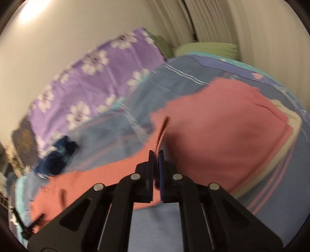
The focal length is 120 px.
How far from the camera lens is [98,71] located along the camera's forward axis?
0.82 meters

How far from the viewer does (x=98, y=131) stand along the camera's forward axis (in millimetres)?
520

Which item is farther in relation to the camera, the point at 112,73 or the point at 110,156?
the point at 112,73

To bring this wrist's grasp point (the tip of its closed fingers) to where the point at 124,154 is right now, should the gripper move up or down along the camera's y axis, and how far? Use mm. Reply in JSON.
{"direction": "down", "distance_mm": 38}

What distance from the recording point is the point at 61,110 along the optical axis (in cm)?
75.8

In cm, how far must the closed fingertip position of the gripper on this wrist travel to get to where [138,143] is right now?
15.6

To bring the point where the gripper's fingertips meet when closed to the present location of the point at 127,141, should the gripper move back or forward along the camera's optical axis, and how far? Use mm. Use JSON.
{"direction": "forward", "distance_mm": 178}

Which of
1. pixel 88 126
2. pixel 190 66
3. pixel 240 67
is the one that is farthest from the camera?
pixel 88 126

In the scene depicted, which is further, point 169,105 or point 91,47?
point 91,47

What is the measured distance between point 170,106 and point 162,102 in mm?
167

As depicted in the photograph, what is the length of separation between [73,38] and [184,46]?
3.446ft

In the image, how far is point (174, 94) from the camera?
44.3cm

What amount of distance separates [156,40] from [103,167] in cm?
108.3

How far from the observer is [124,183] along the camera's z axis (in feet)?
0.23

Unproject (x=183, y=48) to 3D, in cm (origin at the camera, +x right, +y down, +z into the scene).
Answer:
(22.1, -58.3, 77.8)

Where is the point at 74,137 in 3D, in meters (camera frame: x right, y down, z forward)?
(-0.427, 0.077, 0.518)

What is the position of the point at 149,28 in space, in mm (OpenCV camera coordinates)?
(-72, -1037, 1004)

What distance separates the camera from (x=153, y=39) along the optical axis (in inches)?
34.58

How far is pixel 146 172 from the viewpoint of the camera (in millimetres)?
89

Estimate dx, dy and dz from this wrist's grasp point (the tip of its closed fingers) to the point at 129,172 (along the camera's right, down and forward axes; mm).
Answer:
(-52, 59, 80)

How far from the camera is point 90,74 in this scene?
802mm

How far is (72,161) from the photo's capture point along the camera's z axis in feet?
1.14

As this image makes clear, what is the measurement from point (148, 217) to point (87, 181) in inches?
7.49

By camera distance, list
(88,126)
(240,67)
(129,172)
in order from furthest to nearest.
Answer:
1. (88,126)
2. (240,67)
3. (129,172)

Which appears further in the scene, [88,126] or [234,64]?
[88,126]

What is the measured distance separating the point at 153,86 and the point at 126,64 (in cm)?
49.0

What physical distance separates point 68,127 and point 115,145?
29.45 inches
